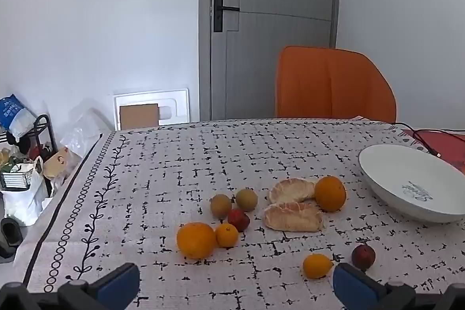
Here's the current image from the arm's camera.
Q1. After a left-right mirror of this image, would the dark red fruit at (364, 255) sit in the left or right half? Format: JSON
A1. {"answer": "left"}

Q2. Would sliding the small orange at (195, 237) a little leftward in the image bring it nearer to the dark red fruit at (364, 255)? Format: JSON
A2. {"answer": "no"}

